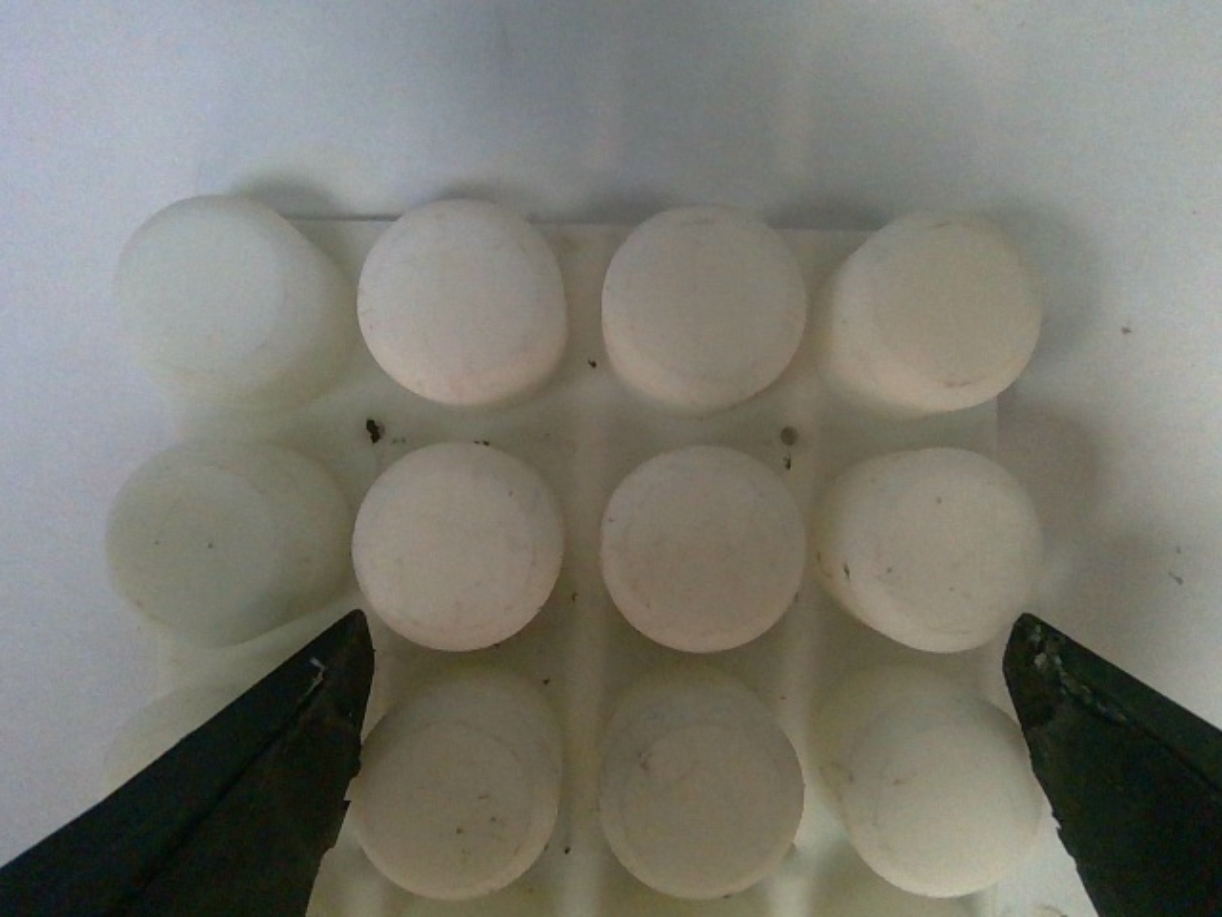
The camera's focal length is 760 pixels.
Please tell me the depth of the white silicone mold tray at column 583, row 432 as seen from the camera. 0.107 m
